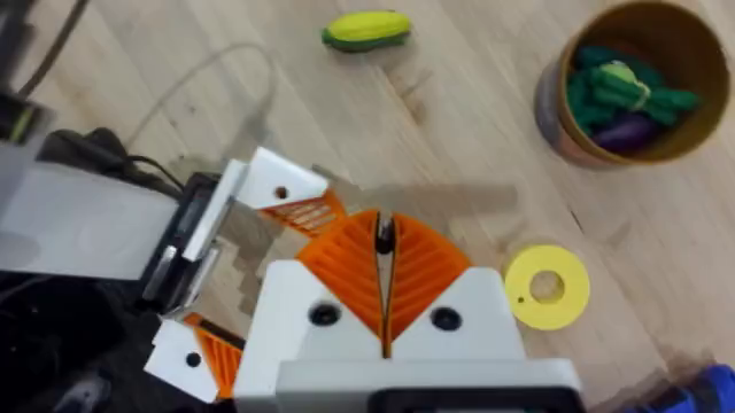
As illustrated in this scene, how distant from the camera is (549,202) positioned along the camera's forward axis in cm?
45.3

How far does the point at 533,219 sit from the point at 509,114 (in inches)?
4.61

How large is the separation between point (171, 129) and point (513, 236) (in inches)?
15.40

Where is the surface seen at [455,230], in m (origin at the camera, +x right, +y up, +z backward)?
(0.090, -0.033, -0.457)

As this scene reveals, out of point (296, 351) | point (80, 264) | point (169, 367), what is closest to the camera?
point (296, 351)

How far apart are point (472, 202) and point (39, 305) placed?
1.46m

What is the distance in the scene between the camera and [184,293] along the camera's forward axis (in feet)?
0.97

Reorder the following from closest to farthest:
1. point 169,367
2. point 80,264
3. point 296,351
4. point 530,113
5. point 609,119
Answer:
1. point 296,351
2. point 80,264
3. point 169,367
4. point 609,119
5. point 530,113

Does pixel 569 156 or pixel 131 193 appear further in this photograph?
pixel 569 156

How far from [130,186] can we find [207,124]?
0.23 m

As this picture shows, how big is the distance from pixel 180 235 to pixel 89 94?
0.31 m

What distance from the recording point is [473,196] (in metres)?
0.46

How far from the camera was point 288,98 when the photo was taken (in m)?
0.46

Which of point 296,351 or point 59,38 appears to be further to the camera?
point 59,38

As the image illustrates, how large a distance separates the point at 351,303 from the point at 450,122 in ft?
1.11

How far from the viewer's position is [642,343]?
45.5 cm

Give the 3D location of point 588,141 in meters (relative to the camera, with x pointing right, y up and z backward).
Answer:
(0.182, 0.050, -0.355)

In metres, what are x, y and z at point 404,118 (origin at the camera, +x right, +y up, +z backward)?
(0.035, 0.088, -0.454)

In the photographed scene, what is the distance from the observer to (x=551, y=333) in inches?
17.99

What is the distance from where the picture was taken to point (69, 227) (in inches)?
8.53

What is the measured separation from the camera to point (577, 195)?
45.3 centimetres

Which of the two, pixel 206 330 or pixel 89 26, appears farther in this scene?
pixel 89 26

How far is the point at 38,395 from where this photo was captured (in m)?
1.32
